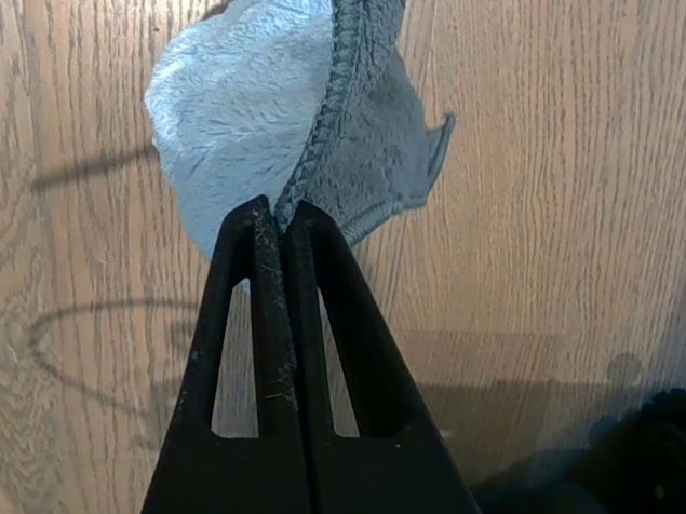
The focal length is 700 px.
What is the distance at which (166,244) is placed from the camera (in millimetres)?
488

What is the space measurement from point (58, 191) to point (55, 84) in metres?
0.073

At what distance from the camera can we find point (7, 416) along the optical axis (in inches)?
20.70

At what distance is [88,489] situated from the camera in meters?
0.564

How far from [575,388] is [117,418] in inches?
14.07

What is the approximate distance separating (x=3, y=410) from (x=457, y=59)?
42.4 cm

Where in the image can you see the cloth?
[282, 108]

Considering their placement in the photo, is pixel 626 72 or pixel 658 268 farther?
pixel 658 268

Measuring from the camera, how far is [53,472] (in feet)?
1.817

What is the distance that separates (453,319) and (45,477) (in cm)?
35.4

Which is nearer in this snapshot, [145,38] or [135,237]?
[145,38]

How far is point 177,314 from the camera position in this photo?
51.1 centimetres

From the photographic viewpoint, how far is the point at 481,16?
0.457 m

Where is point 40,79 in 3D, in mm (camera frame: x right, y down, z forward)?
(-195, -115, 429)

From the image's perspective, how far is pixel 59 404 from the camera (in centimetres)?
52.8

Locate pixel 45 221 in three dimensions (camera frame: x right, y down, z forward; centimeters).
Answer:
(-20.8, -2.4, 46.7)

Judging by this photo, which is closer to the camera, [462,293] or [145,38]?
[145,38]

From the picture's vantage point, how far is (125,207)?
0.473 m
